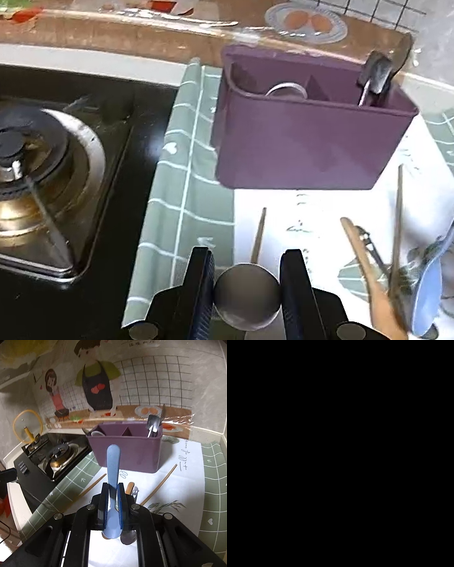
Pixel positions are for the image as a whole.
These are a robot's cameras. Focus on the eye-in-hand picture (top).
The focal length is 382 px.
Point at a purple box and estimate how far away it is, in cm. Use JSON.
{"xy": [305, 130], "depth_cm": 33.0}
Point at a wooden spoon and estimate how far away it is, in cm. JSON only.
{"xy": [373, 279], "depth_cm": 31.4}
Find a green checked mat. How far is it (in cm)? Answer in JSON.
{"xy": [175, 174], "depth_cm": 34.8}
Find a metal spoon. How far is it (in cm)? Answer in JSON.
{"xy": [246, 295], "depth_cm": 10.7}
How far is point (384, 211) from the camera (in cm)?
38.7
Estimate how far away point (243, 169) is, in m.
0.352
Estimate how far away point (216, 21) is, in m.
0.499
